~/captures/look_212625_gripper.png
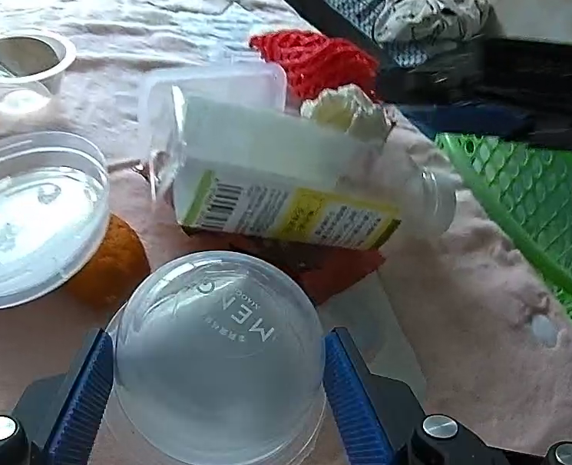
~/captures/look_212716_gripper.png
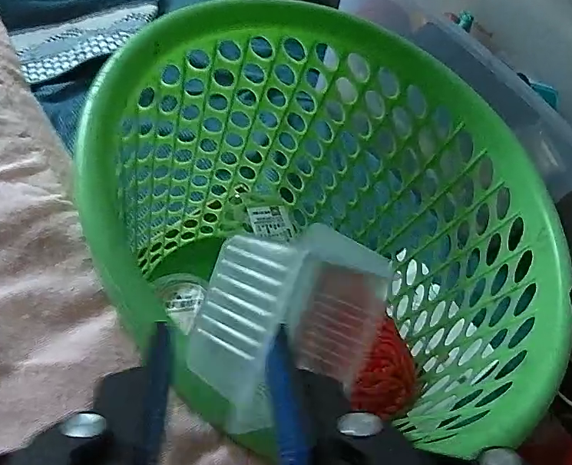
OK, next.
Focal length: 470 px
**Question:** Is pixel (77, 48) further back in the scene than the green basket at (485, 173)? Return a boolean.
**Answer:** true

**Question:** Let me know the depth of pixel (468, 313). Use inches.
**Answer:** Around 11.7 inches.

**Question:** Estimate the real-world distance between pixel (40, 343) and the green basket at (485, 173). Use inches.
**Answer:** It's about 11.0 inches.

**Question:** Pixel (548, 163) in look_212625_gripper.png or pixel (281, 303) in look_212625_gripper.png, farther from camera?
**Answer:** Pixel (548, 163) in look_212625_gripper.png is the more distant one.

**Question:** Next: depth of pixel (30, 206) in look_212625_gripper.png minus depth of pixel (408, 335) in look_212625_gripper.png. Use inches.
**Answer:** -1.5 inches, approximately.

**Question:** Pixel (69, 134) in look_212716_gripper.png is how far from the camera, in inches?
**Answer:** About 21.6 inches from the camera.

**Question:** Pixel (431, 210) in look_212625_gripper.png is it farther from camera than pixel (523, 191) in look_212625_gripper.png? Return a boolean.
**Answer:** false

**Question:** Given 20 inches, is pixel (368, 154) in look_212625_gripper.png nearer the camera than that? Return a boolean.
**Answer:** true

